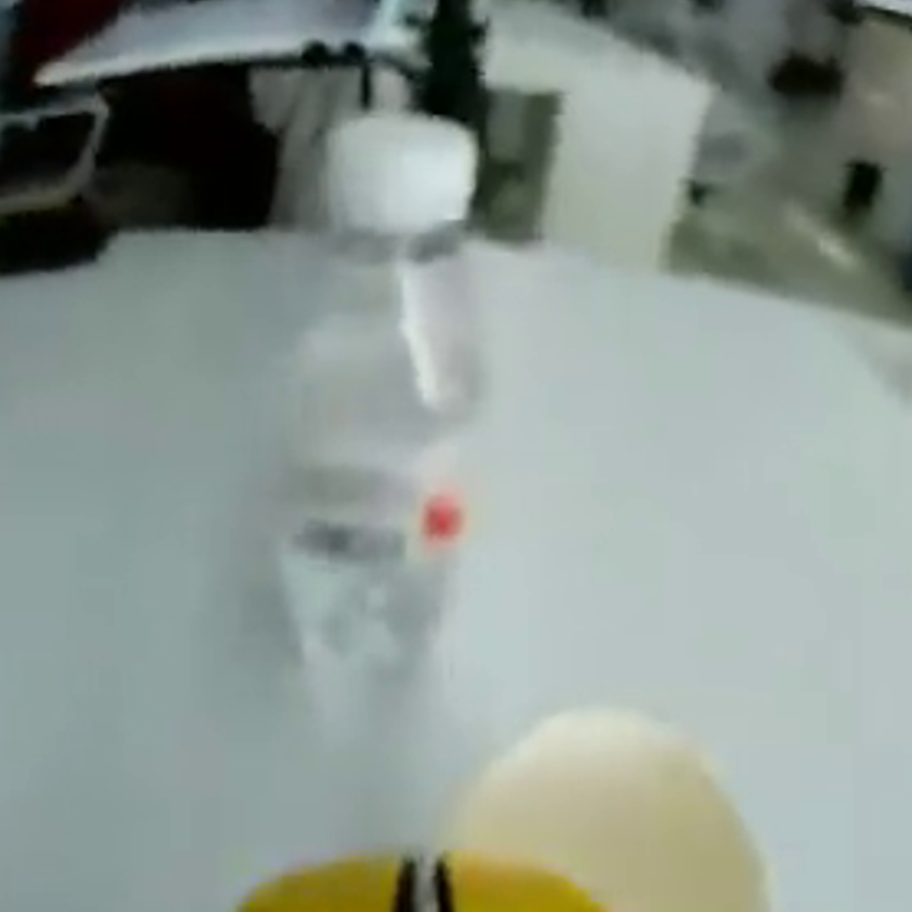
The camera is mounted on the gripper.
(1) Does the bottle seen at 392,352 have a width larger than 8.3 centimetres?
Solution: No.
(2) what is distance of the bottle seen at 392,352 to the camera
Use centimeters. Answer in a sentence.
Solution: The bottle seen at 392,352 lies at roughly 15.0 centimetres from the camera.
